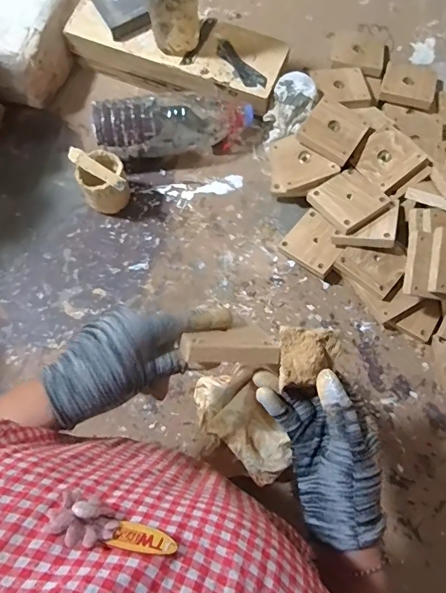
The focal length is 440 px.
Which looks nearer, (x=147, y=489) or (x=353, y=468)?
(x=147, y=489)

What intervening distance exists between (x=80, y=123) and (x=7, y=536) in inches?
26.23

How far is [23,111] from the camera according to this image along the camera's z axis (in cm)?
71.6

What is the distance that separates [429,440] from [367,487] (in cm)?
30.1

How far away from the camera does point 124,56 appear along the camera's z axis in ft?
2.23

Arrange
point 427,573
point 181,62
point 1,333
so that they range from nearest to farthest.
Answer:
point 427,573, point 1,333, point 181,62

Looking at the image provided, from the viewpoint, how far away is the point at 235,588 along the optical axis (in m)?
0.22

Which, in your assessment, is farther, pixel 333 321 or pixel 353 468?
pixel 333 321

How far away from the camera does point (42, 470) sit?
26.2 centimetres

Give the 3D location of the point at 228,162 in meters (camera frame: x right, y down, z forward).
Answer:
(0.010, -0.217, 0.716)

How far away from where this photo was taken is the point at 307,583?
254mm

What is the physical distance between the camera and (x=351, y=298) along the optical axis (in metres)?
0.64

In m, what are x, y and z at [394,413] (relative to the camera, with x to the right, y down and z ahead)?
(0.231, 0.159, 0.597)

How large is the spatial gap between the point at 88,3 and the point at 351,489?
77.3 cm

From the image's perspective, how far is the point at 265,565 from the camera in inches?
9.56

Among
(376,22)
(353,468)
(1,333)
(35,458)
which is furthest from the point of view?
(376,22)

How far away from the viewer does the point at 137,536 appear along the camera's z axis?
0.23 m

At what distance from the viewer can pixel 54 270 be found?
644 mm

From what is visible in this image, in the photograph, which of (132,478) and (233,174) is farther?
(233,174)

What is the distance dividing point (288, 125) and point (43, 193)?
1.285ft

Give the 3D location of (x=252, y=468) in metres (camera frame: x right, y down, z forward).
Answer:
(0.032, 0.186, 0.475)

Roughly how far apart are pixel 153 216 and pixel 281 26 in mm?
447

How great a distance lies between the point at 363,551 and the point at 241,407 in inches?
7.41
